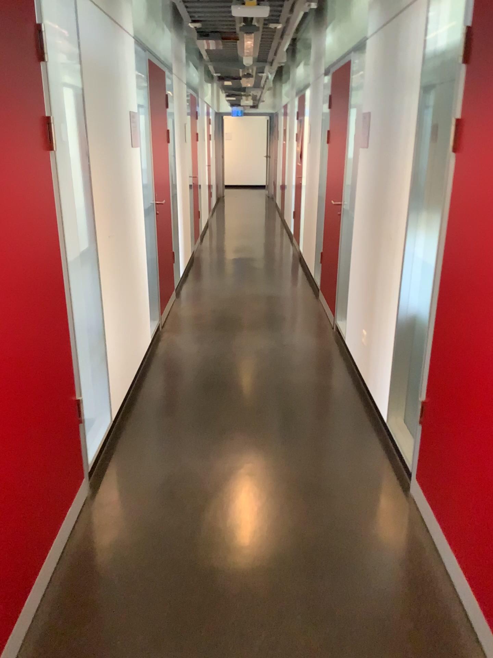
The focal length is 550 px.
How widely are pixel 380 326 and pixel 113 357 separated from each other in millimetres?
1546

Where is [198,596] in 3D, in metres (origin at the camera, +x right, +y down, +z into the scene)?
(-0.17, 0.98, 1.95)

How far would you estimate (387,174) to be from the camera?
121 inches

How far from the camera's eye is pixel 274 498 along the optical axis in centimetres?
247

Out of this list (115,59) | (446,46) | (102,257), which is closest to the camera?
(446,46)

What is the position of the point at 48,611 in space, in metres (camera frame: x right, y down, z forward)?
(-0.68, 1.00, 1.88)

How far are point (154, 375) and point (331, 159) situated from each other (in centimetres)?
243

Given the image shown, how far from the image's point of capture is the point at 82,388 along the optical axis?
8.15 ft

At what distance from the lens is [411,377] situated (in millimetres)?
2793

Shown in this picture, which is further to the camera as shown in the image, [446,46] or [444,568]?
[446,46]

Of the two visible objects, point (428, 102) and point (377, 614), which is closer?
point (377, 614)

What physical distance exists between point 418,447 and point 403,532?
360 mm

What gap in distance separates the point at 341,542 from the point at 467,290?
111 centimetres

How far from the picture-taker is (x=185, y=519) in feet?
7.67

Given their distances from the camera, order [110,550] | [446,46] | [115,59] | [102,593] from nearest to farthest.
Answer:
[102,593]
[110,550]
[446,46]
[115,59]

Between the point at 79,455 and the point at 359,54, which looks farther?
the point at 359,54

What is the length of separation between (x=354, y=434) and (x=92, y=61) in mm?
2306

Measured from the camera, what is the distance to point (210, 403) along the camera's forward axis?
3377mm

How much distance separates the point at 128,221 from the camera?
11.1ft

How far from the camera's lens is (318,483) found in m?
2.59

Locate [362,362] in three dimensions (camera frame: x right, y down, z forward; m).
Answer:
(0.77, 0.27, 3.60)

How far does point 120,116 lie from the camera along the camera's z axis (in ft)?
10.4

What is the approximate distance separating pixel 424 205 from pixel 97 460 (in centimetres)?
198
